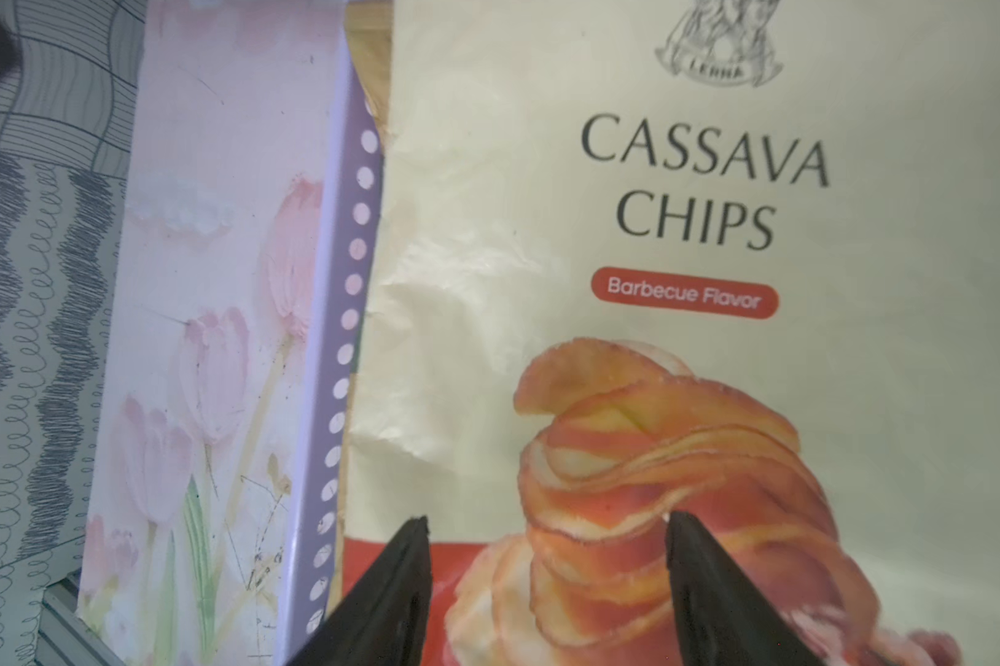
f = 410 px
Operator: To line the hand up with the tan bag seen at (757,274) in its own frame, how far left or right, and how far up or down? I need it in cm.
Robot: It's 6.0 centimetres right and 4.2 centimetres up.
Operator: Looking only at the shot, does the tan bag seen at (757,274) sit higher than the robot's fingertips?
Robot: Yes.
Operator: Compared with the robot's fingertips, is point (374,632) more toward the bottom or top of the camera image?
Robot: Point (374,632) is closer to the bottom edge than the robot's fingertips.
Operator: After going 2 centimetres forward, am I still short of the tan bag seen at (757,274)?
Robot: yes
